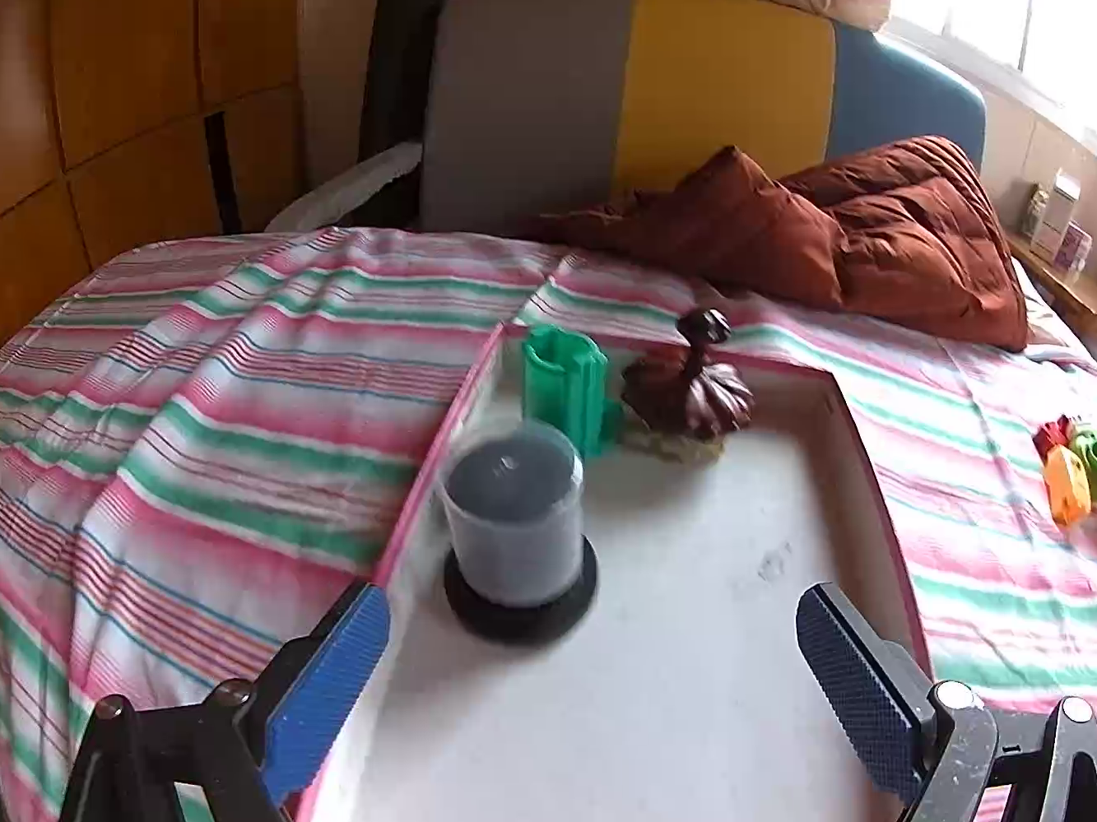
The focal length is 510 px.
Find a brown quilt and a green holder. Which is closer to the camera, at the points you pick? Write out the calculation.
Brown quilt: at (884, 234), depth ≈ 39.4 cm
Green holder: at (567, 386), depth ≈ 19.9 cm
Comparison: 19.9 < 39.4
Answer: green holder
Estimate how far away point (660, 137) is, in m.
0.778
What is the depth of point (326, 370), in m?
0.281
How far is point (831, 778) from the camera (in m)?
0.132
